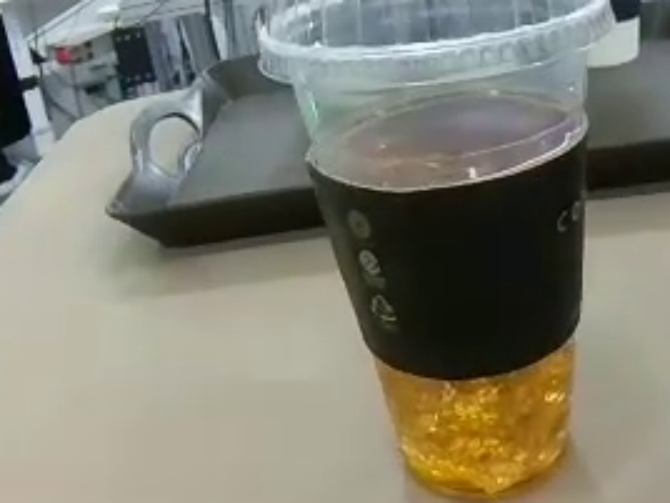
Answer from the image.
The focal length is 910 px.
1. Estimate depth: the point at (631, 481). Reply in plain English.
The estimated depth of the point at (631, 481) from the camera is 26.5cm.
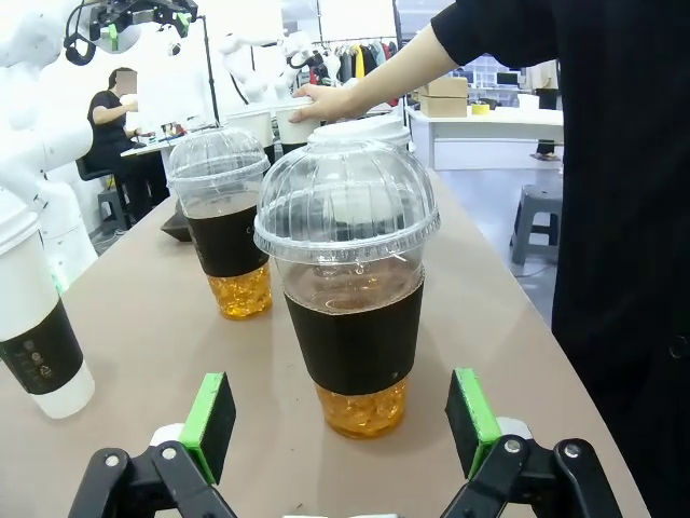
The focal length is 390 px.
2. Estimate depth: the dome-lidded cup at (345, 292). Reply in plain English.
The estimated depth of the dome-lidded cup at (345, 292) from the camera is 17.1cm.
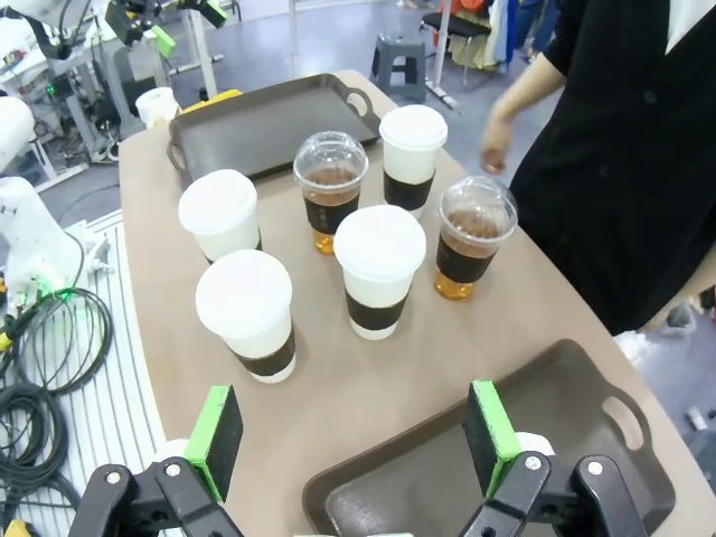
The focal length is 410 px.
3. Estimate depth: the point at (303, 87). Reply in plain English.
The estimated depth of the point at (303, 87) from the camera is 85.0cm.
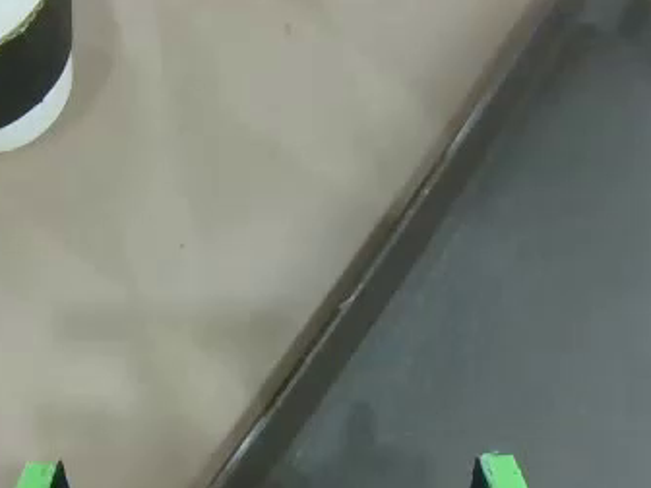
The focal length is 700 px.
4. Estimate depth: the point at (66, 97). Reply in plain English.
The estimated depth of the point at (66, 97) from the camera is 24.1cm.
